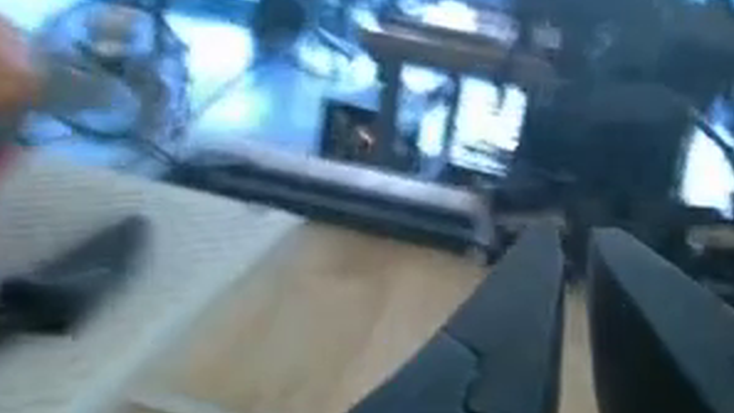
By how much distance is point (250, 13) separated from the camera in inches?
164.88

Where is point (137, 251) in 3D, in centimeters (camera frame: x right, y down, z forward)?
(-10.3, 1.9, 39.8)

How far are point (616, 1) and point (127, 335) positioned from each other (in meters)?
0.44

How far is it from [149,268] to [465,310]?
0.34m

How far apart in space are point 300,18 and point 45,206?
381.2cm

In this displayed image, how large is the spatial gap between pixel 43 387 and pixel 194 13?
4176 millimetres

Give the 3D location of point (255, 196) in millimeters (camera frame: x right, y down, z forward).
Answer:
(-108, -12, 847)

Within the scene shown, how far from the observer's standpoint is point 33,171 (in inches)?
19.10

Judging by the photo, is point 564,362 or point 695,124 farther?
point 564,362

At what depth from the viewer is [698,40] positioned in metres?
0.48

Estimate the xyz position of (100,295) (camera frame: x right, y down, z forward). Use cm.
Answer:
(-10.5, 3.4, 35.1)

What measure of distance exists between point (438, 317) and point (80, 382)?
0.39 metres

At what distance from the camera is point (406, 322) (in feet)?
2.16

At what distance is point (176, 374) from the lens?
0.56m

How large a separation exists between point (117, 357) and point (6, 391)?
38 mm

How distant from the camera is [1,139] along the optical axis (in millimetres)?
312

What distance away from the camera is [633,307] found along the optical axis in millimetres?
78

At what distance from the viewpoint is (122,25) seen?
3484 mm

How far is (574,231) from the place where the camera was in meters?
0.49
